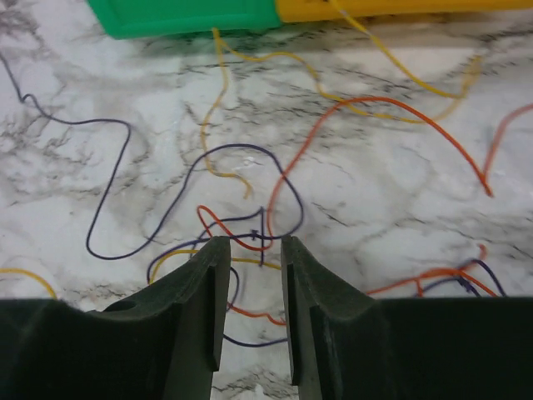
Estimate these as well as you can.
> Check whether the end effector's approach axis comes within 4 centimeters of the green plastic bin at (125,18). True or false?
False.
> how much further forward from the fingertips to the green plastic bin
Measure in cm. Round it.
14
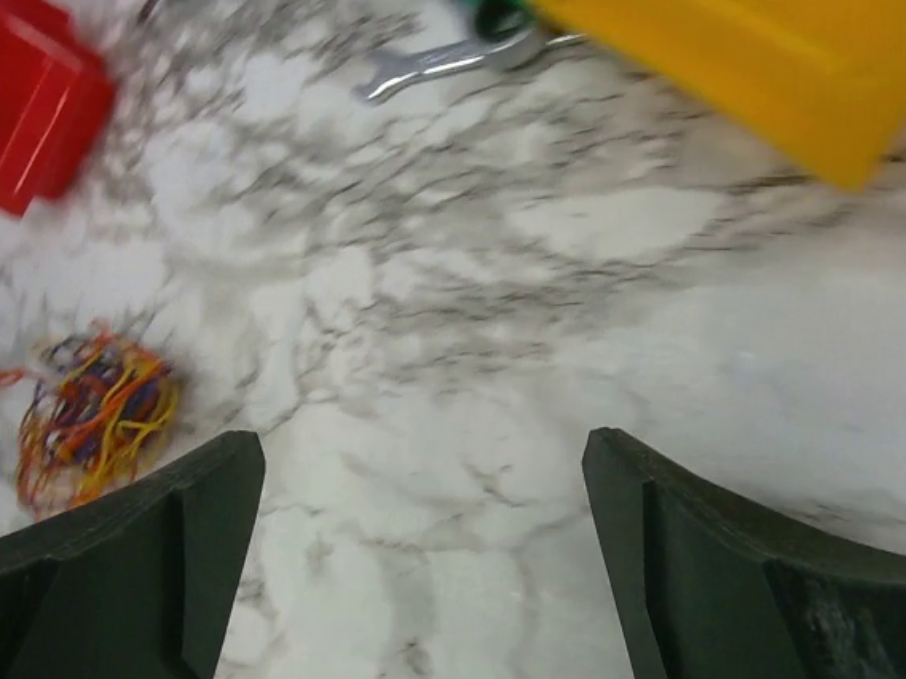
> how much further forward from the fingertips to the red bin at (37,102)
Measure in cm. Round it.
31
